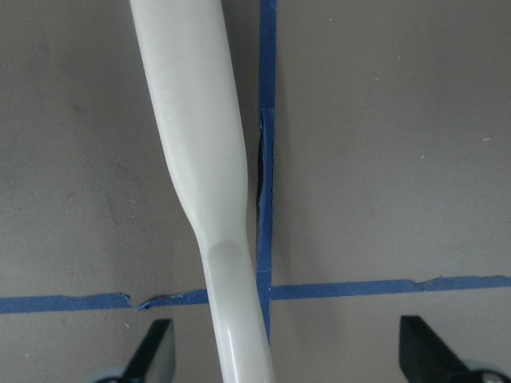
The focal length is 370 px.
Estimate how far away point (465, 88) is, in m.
0.239
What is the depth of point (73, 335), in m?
0.225
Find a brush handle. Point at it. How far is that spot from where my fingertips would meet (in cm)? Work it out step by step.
Where the fingertips would meet: at (285, 327), depth ≈ 16.0 cm
Brush handle: at (200, 159), depth ≈ 16.9 cm
Forward = object depth - fingertip depth = 16.9 - 16.0 = 0.9 cm
Right of the fingertips ≈ -3.8 cm
Down from the fingertips ≈ -7.3 cm
Distance = √(forward² + right² + down²) = √(0.9² + (-3.8)² + (-7.3)²) = 8.3 cm
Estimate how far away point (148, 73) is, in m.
0.166
